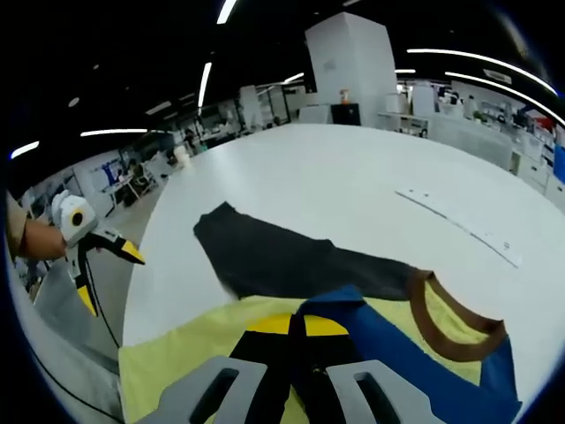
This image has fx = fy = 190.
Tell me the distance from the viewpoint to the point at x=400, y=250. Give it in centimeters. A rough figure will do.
That's 22 centimeters.
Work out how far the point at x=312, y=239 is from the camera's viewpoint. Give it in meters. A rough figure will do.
0.27 meters.
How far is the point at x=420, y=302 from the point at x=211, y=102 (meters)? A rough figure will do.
Looks like 5.73 meters.
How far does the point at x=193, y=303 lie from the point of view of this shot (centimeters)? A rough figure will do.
Close to 21 centimeters.
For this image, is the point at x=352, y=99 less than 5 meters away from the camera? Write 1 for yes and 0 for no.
1
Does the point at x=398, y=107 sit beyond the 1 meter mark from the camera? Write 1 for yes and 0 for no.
1
